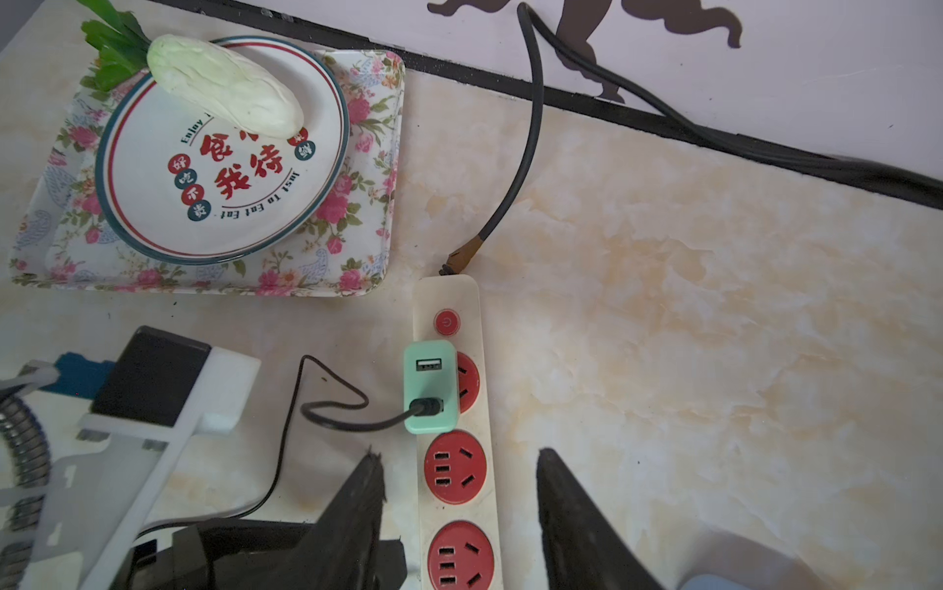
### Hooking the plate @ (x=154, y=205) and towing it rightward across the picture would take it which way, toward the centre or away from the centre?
Toward the centre.

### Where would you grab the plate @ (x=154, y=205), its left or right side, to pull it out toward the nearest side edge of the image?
Left.

